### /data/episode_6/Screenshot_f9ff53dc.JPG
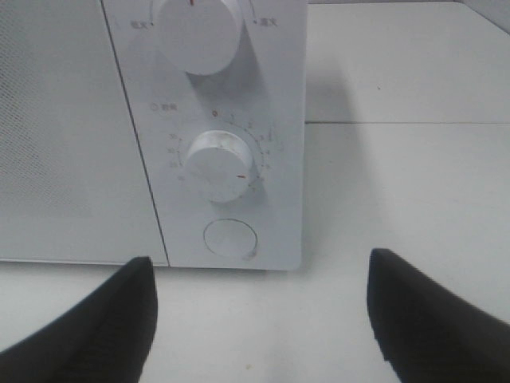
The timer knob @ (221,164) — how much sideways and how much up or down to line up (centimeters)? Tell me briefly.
That's 1.6 cm to the left and 0.3 cm up.
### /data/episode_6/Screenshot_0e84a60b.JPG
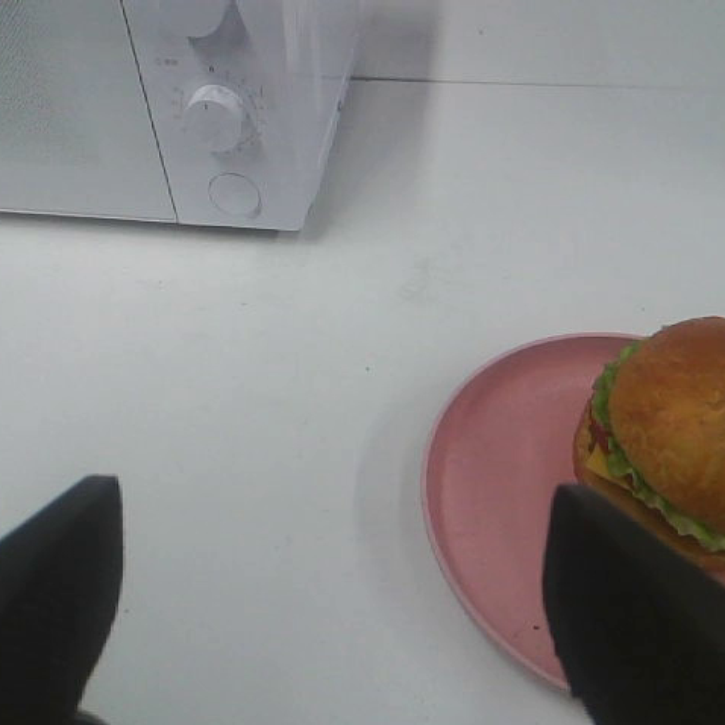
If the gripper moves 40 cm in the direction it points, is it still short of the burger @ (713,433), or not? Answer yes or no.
No
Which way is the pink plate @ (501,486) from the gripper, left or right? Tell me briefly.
Right!
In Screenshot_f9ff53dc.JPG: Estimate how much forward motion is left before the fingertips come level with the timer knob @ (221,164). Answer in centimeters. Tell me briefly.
It's 9.8 cm.
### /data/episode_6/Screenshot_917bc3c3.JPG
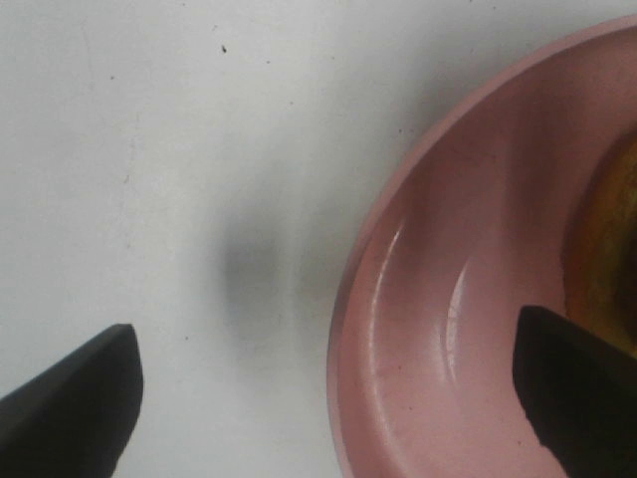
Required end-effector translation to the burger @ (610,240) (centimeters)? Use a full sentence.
The fingertips need to go 10.2 cm to the right, 0.4 cm up and 5.7 cm forward.
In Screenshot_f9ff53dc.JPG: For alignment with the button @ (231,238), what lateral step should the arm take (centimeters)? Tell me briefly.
Roughly 1.3 cm to the left.
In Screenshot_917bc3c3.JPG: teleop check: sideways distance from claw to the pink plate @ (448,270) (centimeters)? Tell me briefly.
Something like 4.6 cm to the right.
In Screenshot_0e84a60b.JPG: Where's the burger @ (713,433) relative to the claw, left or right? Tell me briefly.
From what I can see, right.
